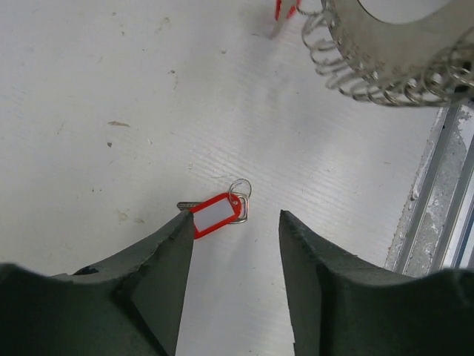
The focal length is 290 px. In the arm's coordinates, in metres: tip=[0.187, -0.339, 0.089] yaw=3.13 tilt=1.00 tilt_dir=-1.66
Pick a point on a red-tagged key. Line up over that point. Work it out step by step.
Red-tagged key: pixel (217, 212)
Spot straight below the gripper: (227, 216)
Gap right in the image ≈ -0.008 m
Gap up in the image ≈ 0.003 m
Image right, in the arm's axes = (cos(yaw), sin(yaw)) = (cos(3.13), sin(3.13)) = (-1.000, 0.012)
Image up, in the arm's axes = (-sin(yaw), cos(yaw)) = (-0.012, -1.000)
Move = gap right * image right + gap up * image up = -0.008 * (-1.000, 0.012) + 0.003 * (-0.012, -1.000) = (0.008, -0.003) m
Goal = tip + move = (0.187, -0.339) + (0.008, -0.003) = (0.195, -0.342) m
Distance to move = sqrt(0.008^2 + (-0.003)^2) = 0.009 m
Lined up to begin with (within 0.02 m)? 0.009 < 0.02, so yes
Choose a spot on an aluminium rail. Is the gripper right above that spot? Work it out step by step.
Aluminium rail: pixel (437, 193)
Spot straight below the gripper: (227, 216)
Gap right in the image ≈ 0.179 m
Gap up in the image ≈ 0.021 m
Image right, in the arm's axes = (cos(yaw), sin(yaw)) = (cos(3.13), sin(3.13)) = (-1.000, 0.012)
Image up, in the arm's axes = (-sin(yaw), cos(yaw)) = (-0.012, -1.000)
Move = gap right * image right + gap up * image up = 0.179 * (-1.000, 0.012) + 0.021 * (-0.012, -1.000) = (-0.179, -0.019) m
Goal = tip + move = (0.187, -0.339) + (-0.179, -0.019) = (0.008, -0.358) m
Distance to move = sqrt((-0.179)^2 + (-0.019)^2) = 0.180 m
Lined up (within 0.02 m)? 0.180 >= 0.02, so no
